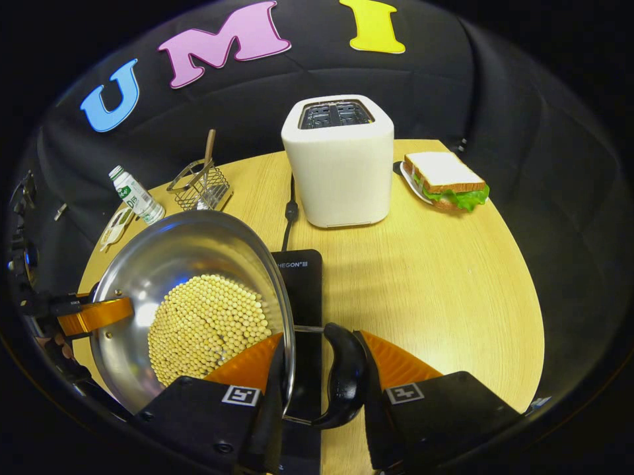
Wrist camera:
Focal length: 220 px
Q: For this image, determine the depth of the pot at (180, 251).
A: 0.212 m
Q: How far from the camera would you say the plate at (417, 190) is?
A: 0.306 m
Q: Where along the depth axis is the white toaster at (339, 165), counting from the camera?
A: 0.211 m
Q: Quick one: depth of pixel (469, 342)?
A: 0.164 m
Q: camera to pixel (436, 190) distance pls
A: 0.264 m
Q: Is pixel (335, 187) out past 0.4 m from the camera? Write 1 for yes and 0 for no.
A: 0
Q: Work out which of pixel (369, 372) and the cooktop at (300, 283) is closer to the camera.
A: pixel (369, 372)
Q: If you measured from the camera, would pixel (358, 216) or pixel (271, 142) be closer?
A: pixel (358, 216)
